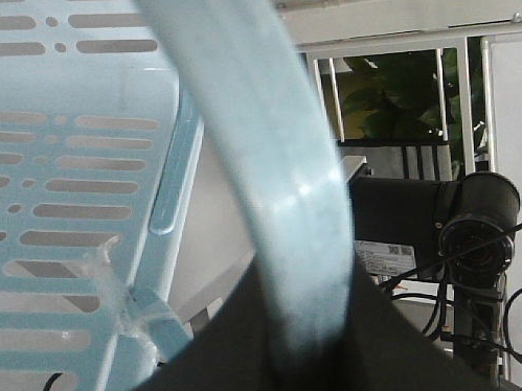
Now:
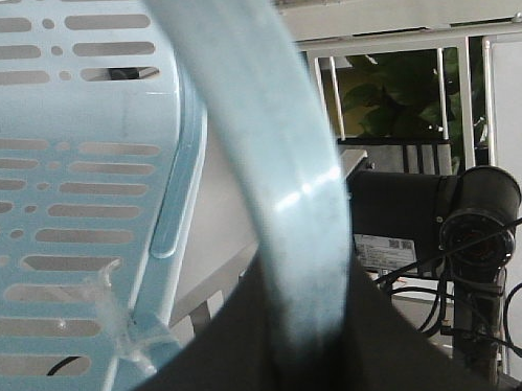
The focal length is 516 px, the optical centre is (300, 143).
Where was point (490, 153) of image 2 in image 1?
[489, 157]
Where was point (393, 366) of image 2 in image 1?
on the gripper
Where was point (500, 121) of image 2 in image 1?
[500, 125]
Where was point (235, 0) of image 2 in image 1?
moved
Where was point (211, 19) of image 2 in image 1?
moved
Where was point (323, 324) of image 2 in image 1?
moved
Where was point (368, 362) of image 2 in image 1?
on the gripper
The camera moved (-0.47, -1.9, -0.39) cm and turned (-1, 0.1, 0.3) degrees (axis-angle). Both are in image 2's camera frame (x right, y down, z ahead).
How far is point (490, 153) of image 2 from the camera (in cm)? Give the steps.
Same point in image 1: (489, 157)
Lens distortion: small
Without the rotation = (489, 157) rotated by (1, -0.1, -0.3) degrees = (488, 147)
Parallax in y = 147 - 153 = -6 px, too small to triangulate
Depth ≈ 118.1 cm
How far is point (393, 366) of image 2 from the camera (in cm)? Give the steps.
Same point in image 1: it moves with the camera, so can't triangulate
Depth ≈ 7.1 cm
